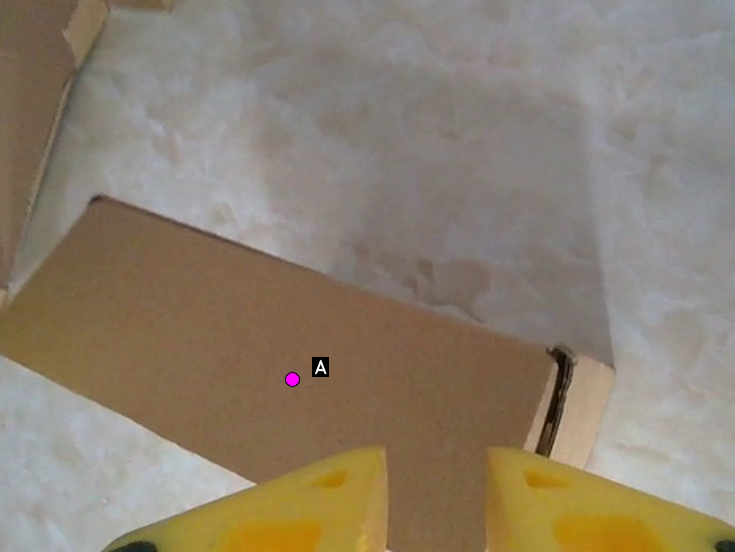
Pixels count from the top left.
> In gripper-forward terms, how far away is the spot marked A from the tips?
0.051 m
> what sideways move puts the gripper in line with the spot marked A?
left: 0.034 m
